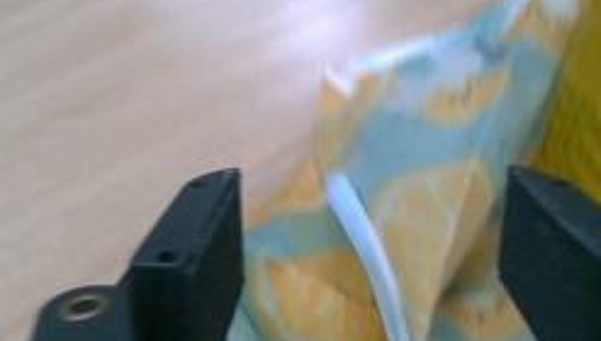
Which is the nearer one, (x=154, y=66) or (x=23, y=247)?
(x=23, y=247)

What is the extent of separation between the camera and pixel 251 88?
282 mm

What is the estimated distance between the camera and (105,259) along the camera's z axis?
22.3 cm

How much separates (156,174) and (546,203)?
197 mm

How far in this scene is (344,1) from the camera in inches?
12.72

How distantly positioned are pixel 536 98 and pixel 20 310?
0.679 feet

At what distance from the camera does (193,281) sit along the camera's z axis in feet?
0.235

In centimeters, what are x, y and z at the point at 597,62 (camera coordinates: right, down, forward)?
(8.1, -3.0, 14.1)

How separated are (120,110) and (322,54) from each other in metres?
0.112

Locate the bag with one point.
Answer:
(424, 225)

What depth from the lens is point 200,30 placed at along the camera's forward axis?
1.052 feet

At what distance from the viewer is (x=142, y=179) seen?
24.9 cm

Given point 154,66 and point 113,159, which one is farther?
point 154,66

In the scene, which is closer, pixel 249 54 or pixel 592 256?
pixel 592 256

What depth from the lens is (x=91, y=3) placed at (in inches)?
14.00

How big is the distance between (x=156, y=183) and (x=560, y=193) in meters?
0.193

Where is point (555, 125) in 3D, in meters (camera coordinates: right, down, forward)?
(0.081, -0.014, 0.165)

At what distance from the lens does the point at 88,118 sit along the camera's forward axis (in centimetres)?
28.2
